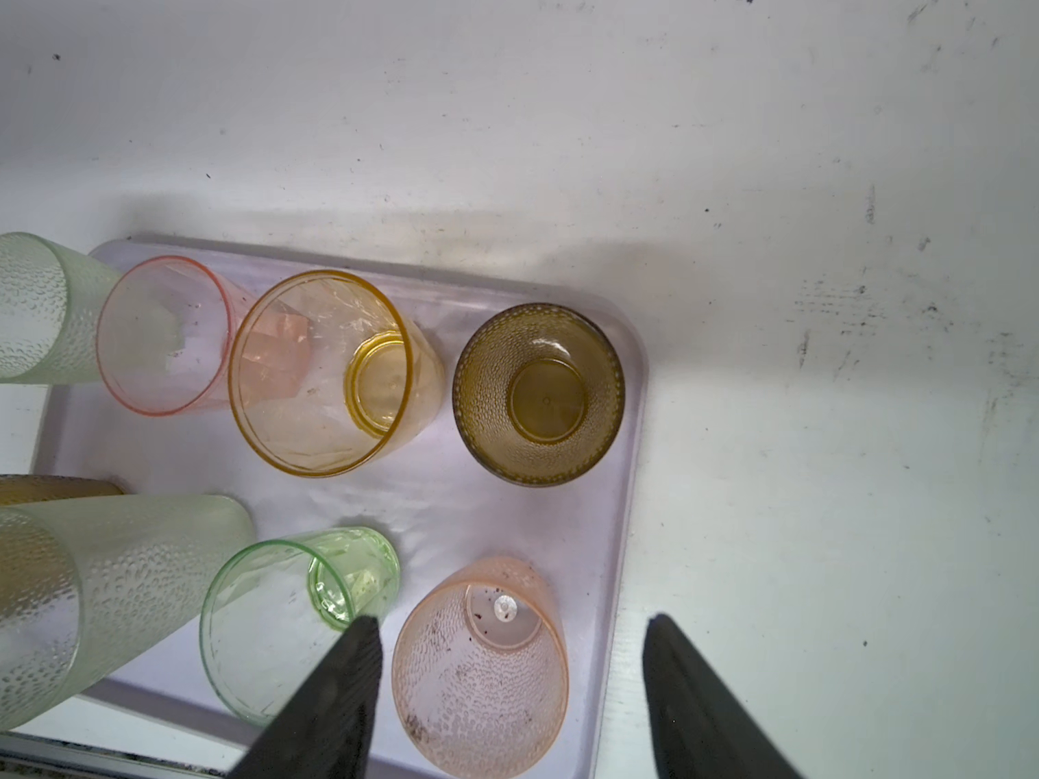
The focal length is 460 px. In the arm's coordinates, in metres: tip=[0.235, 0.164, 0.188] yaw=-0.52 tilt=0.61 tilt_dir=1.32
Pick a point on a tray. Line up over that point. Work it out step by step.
Tray: pixel (454, 516)
Where the gripper would land: (564, 504)
Error right in the image ≈ -0.064 m
Error up in the image ≈ -0.008 m
Image right, in the arm's axes = (cos(yaw), sin(yaw)) = (cos(-0.52), sin(-0.52)) = (0.868, -0.497)
Image up, in the arm's axes = (-sin(yaw), cos(yaw)) = (0.497, 0.868)
Move = error right * image right + error up * image up = -0.064 * (0.868, -0.497) + (-0.008) * (0.497, 0.868) = (-0.060, 0.025) m
Goal = tip + move = (0.235, 0.164) + (-0.060, 0.025) = (0.175, 0.189) m
Length of the move = sqrt((-0.060)^2 + 0.025^2) = 0.065 m
Already lined up (within 0.02 m)? 0.065 >= 0.02, so no
